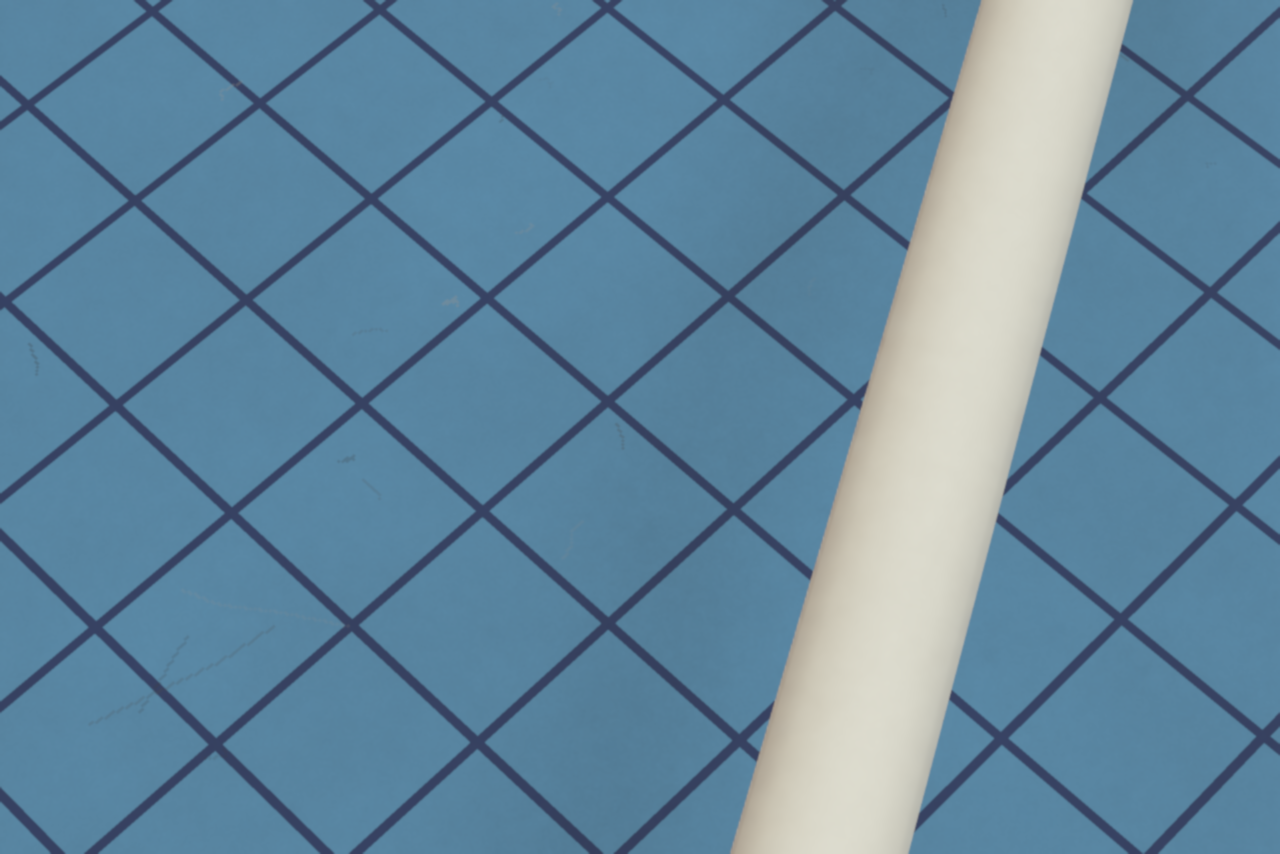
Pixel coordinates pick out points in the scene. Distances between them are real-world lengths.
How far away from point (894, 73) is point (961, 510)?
0.999 ft

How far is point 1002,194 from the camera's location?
1.113 ft

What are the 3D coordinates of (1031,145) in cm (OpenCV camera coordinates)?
(4.5, -3.2, 34.3)

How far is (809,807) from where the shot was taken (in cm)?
30.3

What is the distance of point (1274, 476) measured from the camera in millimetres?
567

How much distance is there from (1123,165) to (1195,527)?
0.083 metres

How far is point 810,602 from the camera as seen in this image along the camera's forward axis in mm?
319

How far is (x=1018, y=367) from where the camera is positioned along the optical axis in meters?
0.332

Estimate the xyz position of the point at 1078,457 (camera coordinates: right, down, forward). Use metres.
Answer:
(0.083, 0.006, 0.569)

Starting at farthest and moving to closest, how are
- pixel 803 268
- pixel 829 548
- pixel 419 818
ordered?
pixel 803 268, pixel 419 818, pixel 829 548

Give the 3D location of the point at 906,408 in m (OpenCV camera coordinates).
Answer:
(0.029, -0.002, 0.326)

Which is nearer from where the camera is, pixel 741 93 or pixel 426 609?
pixel 426 609

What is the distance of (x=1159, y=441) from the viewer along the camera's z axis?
0.571m

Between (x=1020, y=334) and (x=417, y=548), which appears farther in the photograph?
(x=417, y=548)

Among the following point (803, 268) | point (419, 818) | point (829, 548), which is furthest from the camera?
point (803, 268)

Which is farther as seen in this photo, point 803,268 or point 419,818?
point 803,268

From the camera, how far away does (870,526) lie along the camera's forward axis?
1.048 feet

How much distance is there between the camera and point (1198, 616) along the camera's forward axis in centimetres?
55.3

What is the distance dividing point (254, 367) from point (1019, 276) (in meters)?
0.271

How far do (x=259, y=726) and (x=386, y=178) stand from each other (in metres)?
0.121

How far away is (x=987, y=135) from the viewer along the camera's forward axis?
34.4 cm

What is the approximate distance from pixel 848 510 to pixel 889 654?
19 mm
